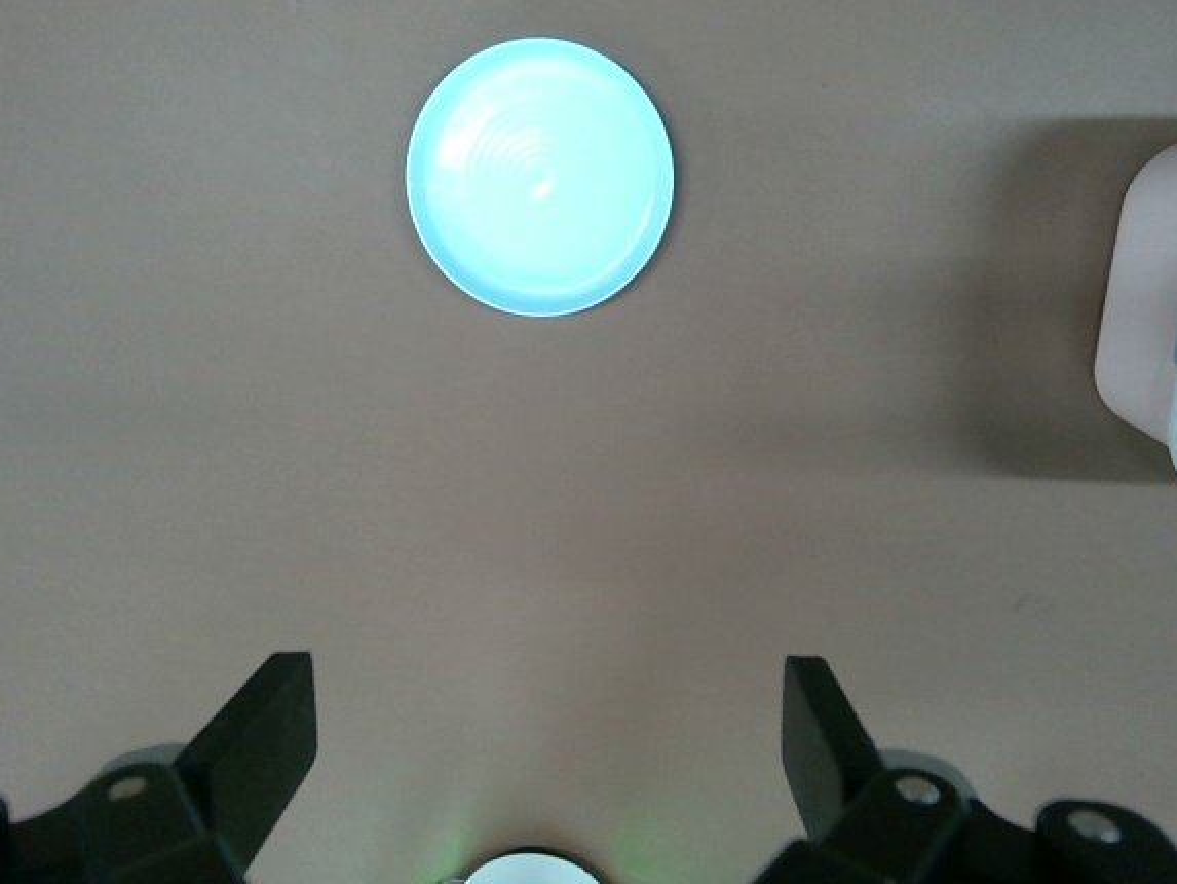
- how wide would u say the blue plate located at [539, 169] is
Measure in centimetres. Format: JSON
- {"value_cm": 18.3}
